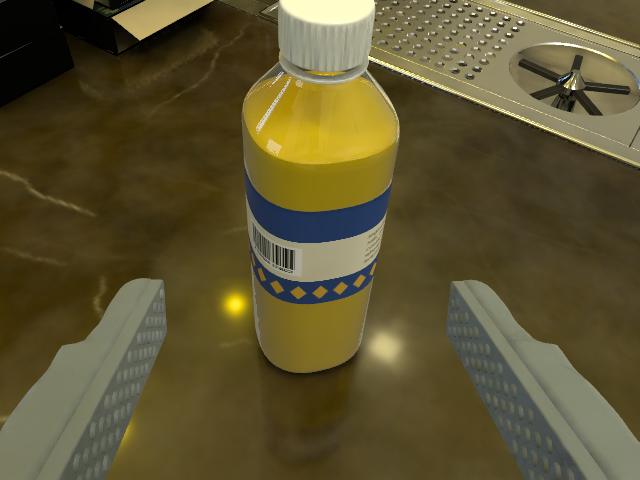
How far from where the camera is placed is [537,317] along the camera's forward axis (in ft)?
1.189

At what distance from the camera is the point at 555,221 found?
1.376 ft

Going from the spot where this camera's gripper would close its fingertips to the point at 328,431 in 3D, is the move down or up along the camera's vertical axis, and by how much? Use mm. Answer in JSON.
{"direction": "down", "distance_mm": 82}

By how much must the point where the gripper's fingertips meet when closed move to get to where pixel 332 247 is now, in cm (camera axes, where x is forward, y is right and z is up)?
(8.0, 0.9, 1.6)

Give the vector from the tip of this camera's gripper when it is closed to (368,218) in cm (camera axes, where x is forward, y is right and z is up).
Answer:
(7.5, 2.3, 2.8)

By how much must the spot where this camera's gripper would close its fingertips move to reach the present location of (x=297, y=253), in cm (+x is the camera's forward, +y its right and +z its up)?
(8.0, -0.6, 1.3)

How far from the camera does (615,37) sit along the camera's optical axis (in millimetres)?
594

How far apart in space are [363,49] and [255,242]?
102 millimetres

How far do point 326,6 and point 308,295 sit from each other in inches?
5.06

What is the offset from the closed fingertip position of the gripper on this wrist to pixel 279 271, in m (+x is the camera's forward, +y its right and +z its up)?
(0.093, -0.015, 0.005)

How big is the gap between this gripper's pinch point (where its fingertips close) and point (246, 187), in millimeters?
99

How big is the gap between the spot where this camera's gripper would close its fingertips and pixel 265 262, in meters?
0.098

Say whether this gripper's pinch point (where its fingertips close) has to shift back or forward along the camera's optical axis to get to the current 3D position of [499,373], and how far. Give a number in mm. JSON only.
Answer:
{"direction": "back", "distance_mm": 40}

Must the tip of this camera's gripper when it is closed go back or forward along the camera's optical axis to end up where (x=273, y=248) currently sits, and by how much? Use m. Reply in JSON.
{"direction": "forward", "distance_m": 0.083}

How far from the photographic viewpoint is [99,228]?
394mm

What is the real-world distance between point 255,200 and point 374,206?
0.161ft

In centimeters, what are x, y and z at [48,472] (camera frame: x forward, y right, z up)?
(8.9, -4.2, -3.6)

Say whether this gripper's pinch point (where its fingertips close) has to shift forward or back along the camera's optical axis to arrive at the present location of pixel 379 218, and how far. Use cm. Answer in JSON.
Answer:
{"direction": "forward", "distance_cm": 8.2}

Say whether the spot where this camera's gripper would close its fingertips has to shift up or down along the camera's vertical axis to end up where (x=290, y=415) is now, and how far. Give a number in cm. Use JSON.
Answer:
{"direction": "down", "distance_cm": 7.5}

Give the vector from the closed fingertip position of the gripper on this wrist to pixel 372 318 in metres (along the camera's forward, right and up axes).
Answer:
(0.189, 0.035, -0.029)
